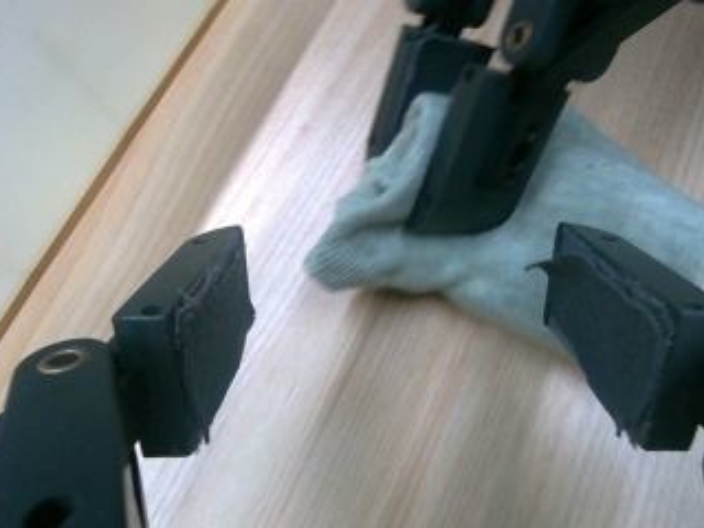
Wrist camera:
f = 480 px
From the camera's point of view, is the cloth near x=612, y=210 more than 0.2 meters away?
no

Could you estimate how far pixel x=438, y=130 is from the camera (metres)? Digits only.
0.103

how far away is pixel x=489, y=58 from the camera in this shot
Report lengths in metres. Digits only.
0.107

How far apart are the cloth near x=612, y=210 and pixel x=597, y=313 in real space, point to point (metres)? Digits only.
0.039

